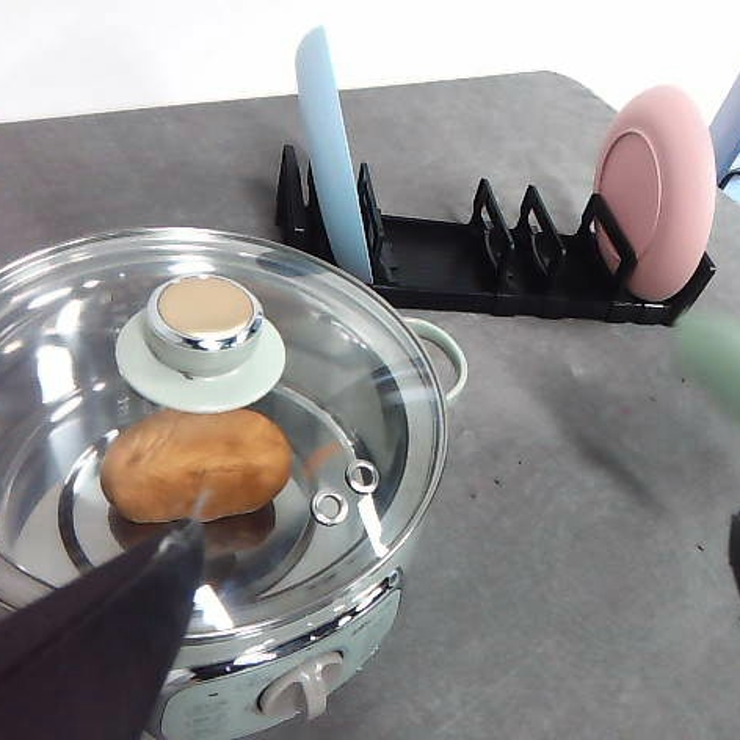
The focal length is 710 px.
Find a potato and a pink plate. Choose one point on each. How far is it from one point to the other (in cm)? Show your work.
Potato: pixel (207, 466), depth ≈ 36.6 cm
Pink plate: pixel (656, 187), depth ≈ 63.1 cm
Difference in the image plane ≈ 36.2 cm
Depth difference = 63.1 - 36.6 = 26.5 cm
Straight-line distance = √(difference in the image plane² + depth difference²) = √(36.2² + 26.5²) = 44.9 cm
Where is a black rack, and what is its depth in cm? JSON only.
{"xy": [482, 265], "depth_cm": 70.5}
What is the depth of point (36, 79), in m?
0.656
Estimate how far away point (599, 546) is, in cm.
52.3
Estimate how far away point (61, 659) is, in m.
0.072
